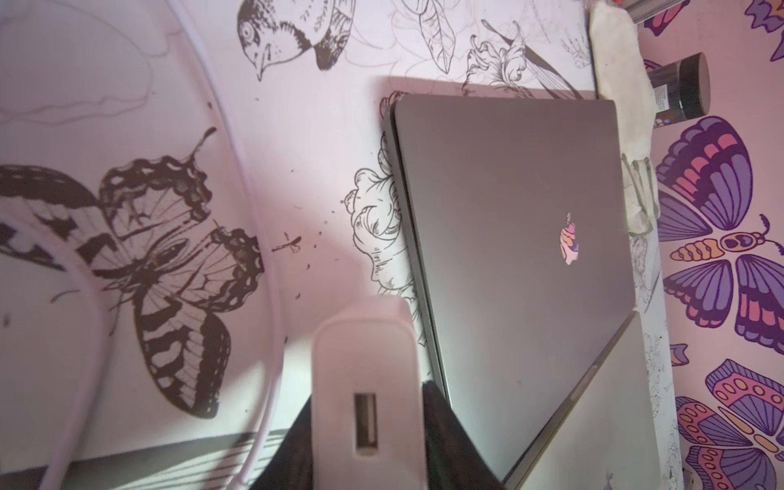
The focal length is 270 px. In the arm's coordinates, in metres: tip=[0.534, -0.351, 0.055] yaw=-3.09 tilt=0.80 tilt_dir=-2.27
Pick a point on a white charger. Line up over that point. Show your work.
White charger: pixel (347, 429)
Spot straight below the gripper: (337, 367)
Gap right in the picture: about -0.025 m (measured in the arm's xy plane; from this camera angle, the point appears right of the landing spot)
Gap up in the picture: about 0.007 m (measured in the arm's xy plane; from this camera angle, the point appears below the landing spot)
Picture right, in the arm's axes = (cos(yaw), sin(yaw)) = (cos(-3.09), sin(-3.09)) = (-0.999, -0.052)
Picture up, in the arm's axes = (-sin(yaw), cos(yaw)) = (0.052, -0.999)
Move = gap right * picture right + gap up * picture up = -0.025 * (-0.999, -0.052) + 0.007 * (0.052, -0.999) = (0.025, -0.006) m
Target = tip + move = (0.534, -0.351) + (0.025, -0.006) = (0.559, -0.357) m
Distance to move = sqrt(0.025^2 + (-0.006)^2) = 0.026 m
Lined up already (within 0.02 m)? 0.026 >= 0.02, so no
